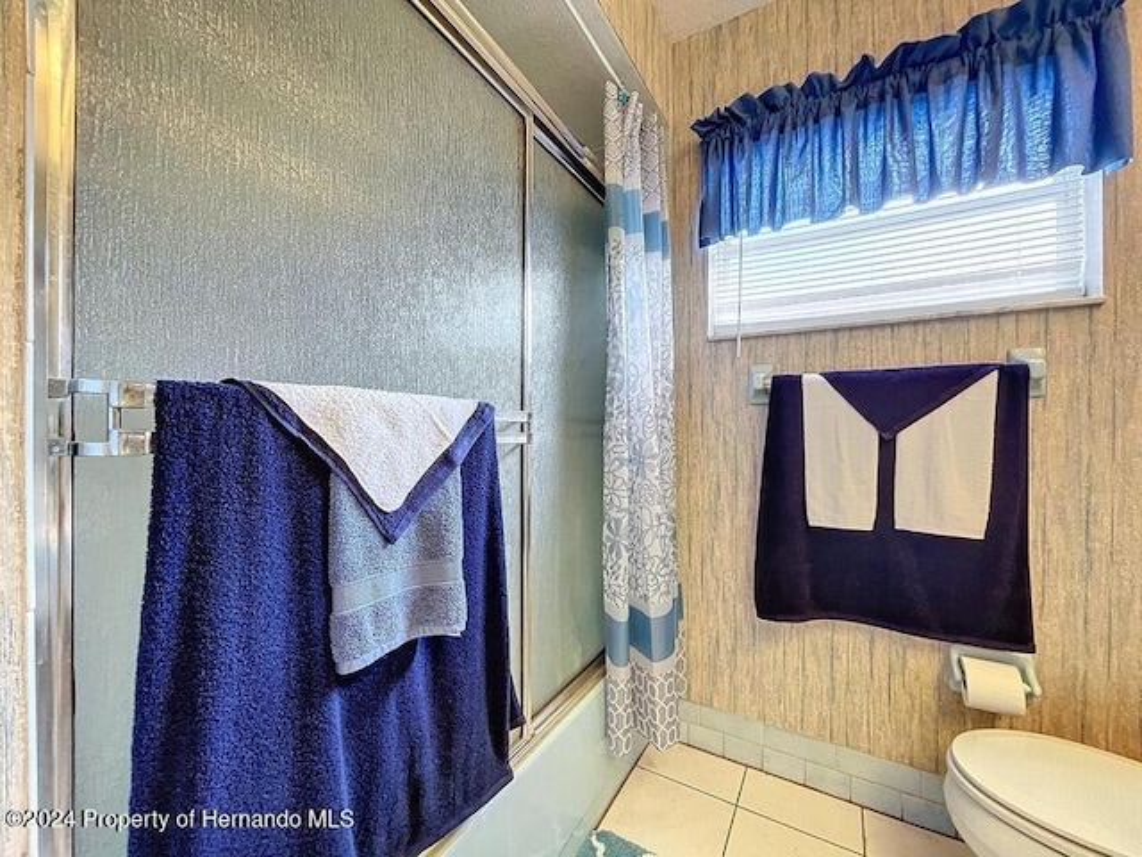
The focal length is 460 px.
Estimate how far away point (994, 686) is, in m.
1.145
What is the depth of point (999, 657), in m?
1.215
